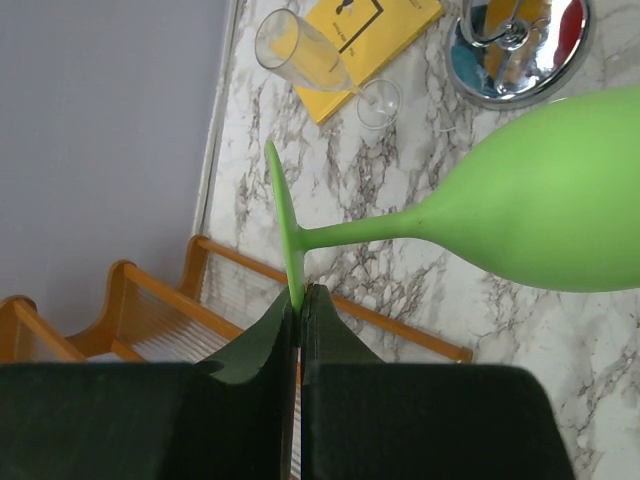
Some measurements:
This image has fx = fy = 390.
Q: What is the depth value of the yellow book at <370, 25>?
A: Approximately 0.513 m
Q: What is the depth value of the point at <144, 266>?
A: Approximately 0.674 m
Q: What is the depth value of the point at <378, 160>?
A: Approximately 0.527 m
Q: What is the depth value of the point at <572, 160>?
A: Approximately 0.124 m
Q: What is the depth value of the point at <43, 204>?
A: Approximately 0.529 m
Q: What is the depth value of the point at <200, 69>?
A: Approximately 0.676 m
